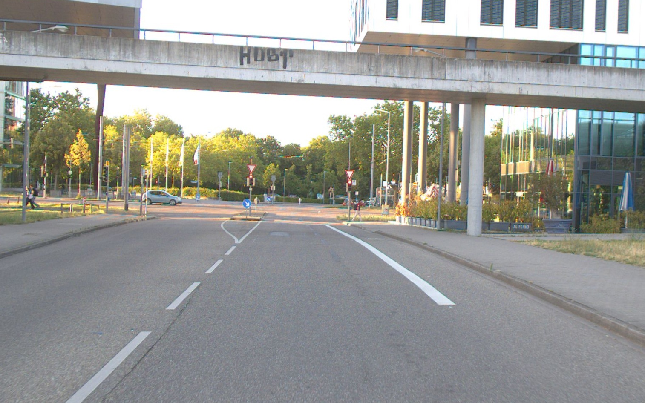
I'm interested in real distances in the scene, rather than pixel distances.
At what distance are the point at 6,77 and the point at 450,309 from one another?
84.0 feet

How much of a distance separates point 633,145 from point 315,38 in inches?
1000

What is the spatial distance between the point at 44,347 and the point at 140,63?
21032mm

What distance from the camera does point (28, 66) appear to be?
2623 cm

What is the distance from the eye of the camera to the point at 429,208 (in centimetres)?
3678

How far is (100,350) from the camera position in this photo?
6.74 meters

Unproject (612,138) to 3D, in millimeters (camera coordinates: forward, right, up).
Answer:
(45007, 19217, 3954)

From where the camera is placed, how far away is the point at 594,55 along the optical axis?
27730 mm

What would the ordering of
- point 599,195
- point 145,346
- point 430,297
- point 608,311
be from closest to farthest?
point 145,346 → point 608,311 → point 430,297 → point 599,195

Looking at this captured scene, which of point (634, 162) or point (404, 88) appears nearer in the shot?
point (404, 88)

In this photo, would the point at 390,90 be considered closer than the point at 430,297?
No

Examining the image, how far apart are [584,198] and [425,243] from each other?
24337 mm

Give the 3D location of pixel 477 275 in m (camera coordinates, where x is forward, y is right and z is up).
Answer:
(13.14, 2.98, -1.35)

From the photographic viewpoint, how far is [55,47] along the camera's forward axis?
26314 millimetres

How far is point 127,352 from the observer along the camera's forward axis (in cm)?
661

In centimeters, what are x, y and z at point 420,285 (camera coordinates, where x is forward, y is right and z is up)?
(1171, 167, -137)

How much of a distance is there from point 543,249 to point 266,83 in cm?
1362

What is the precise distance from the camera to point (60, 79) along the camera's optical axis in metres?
29.2

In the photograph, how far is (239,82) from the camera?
27469 millimetres

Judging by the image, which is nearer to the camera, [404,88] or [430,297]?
[430,297]

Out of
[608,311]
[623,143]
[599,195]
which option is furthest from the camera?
[599,195]

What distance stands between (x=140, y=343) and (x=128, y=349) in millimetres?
341

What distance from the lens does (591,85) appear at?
88.7ft
